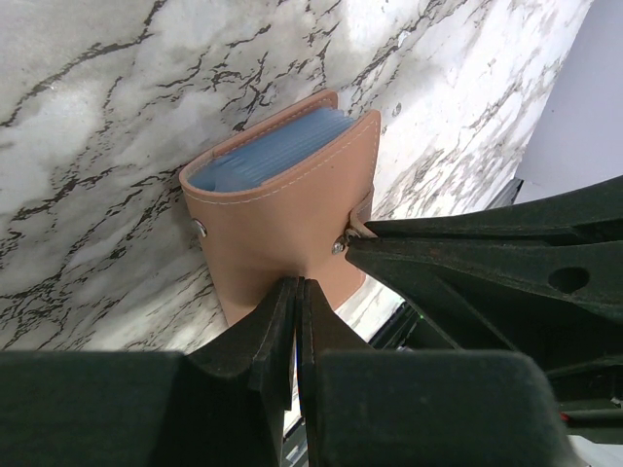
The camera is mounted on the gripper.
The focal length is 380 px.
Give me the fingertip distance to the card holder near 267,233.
3.6 centimetres in a straight line.
